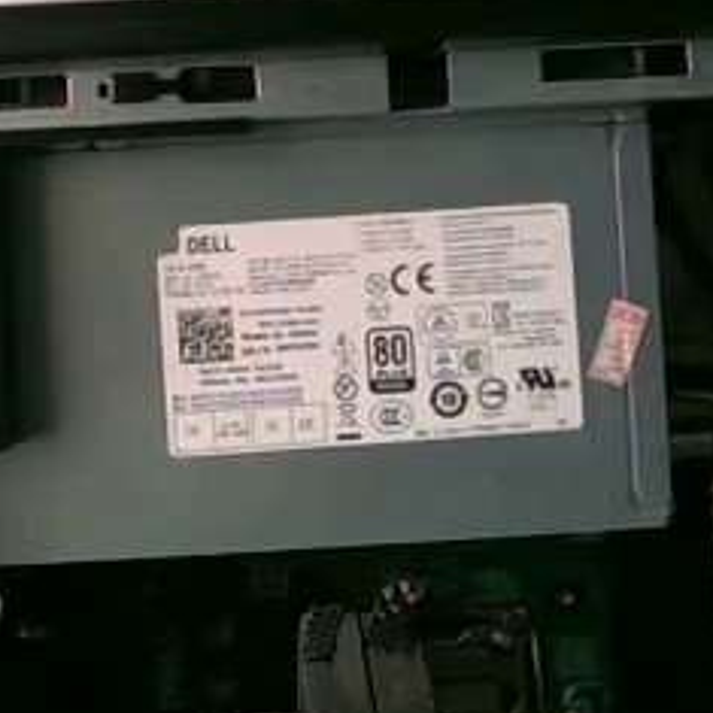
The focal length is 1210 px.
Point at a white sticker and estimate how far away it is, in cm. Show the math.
Pixel: (392, 326)
Edge pixels: (164, 344), (576, 315)
Apparent span = sqrt((576 - 164)^2 + (344 - 315)^2) = 413 px
Physical span ≈ 7.7 cm
Depth = focal length * physical span / apparent span = 1210 * 7.7 / 413 = 22.6 cm
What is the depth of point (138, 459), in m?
0.222
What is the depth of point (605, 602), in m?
0.363
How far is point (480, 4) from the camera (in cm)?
21.3
